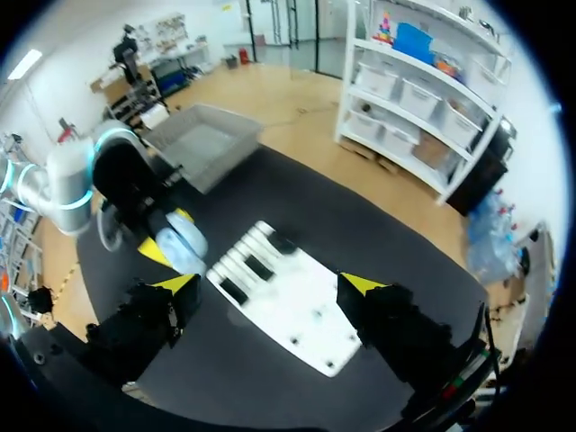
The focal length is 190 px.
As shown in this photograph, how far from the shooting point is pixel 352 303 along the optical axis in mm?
84

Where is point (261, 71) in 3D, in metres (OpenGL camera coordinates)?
(-0.273, 2.555, -2.832)

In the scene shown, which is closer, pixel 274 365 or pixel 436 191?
pixel 274 365

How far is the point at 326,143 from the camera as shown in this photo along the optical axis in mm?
1630

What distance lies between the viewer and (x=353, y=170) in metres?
1.45

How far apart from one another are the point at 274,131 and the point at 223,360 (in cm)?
182.8

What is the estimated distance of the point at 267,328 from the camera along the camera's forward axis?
0.28 metres

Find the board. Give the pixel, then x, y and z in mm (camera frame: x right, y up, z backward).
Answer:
(297, 305), at (36, -163, -293)

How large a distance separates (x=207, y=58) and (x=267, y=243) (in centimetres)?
460.6

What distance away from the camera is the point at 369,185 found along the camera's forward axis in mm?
1357

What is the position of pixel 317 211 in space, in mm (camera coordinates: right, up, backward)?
(86, -3, -396)

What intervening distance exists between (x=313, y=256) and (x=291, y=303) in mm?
97

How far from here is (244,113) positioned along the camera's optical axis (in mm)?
1986

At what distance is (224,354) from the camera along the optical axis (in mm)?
254

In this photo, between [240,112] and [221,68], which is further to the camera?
[221,68]

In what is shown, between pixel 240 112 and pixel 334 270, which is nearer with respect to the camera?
pixel 334 270

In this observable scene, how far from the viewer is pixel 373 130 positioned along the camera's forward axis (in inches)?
50.85

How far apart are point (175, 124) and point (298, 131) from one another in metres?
1.40
